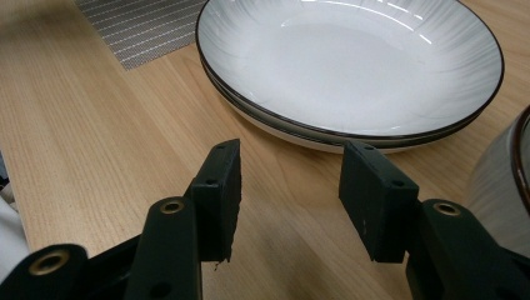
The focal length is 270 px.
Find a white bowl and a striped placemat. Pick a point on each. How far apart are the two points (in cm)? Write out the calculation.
White bowl: pixel (373, 70), depth ≈ 18.6 cm
Striped placemat: pixel (146, 28), depth ≈ 22.9 cm
Difference in the image plane ≈ 18.1 cm
Depth difference = 22.9 - 18.6 = 4.3 cm
Total distance = sqrt(difference in the image plane^2 + depth difference^2) = sqrt(18.1^2 + 4.3^2) = 18.6 cm
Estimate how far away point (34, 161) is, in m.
0.153
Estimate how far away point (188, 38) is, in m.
0.221
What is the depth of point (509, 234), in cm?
7.9
